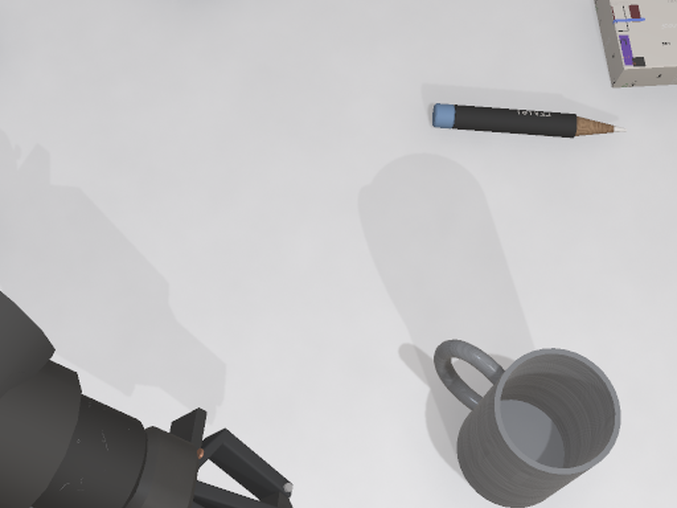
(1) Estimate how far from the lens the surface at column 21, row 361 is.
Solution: around 21.5 inches
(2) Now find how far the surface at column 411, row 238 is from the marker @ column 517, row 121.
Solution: around 4.1 inches
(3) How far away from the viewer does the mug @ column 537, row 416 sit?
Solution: around 31.2 inches
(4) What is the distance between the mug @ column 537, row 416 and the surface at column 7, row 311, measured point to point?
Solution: around 14.4 inches
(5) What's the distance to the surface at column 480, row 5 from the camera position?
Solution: around 35.0 inches
